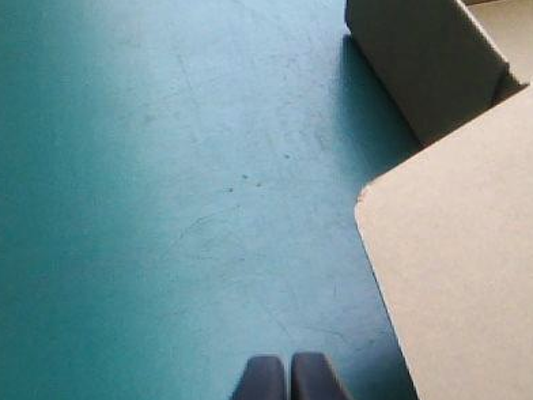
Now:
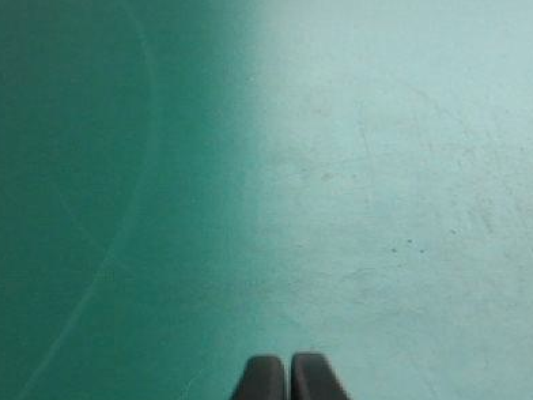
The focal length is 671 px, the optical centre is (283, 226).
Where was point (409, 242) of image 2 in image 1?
[245, 178]
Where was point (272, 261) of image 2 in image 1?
[104, 232]
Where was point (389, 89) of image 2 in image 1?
[200, 1]
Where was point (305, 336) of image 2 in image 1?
[152, 308]
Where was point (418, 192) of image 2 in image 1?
[246, 119]
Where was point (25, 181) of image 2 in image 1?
out of view
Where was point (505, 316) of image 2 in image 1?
[346, 236]
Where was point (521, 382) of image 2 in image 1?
[368, 302]
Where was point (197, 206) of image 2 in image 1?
[9, 184]
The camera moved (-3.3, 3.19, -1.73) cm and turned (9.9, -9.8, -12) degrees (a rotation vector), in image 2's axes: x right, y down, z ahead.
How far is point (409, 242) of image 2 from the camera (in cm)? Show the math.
In image 1: (245, 178)
Lens distortion: small
Corrected for the turn = (245, 178) rotated by (-9.9, 9.8, 12) degrees = (358, 299)
Disparity in y = 299 − 242 = 57 px
Pixels from centre = 299 − 226 = 73 px
Depth = (focal length × move down − pixels from centre × move ahead) ÷ disparity = (671 × 3.19 − 73 × (-1.73)) ÷ 57 = (2140.49 − (-126.29)) ÷ 57 = 2266.78 ÷ 57 = 39.8 cm
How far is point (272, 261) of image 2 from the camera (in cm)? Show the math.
In image 1: (104, 232)
Lens distortion: small
Corrected for the turn = (104, 232) rotated by (-9.9, 9.8, 12) degrees = (211, 322)
Disparity in x = 211 − 272 = -61 px
Pixels from centre = 211 − 283 = -72 px
Depth = (focal length × move right − pixels from centre × move ahead) ÷ disparity = (671 × (-3.3) − (-72) × (-1.73)) ÷ (-61) = (-2214.3 − 124.56) ÷ (-61) = -2338.86 ÷ (-61) = 38.3 cm
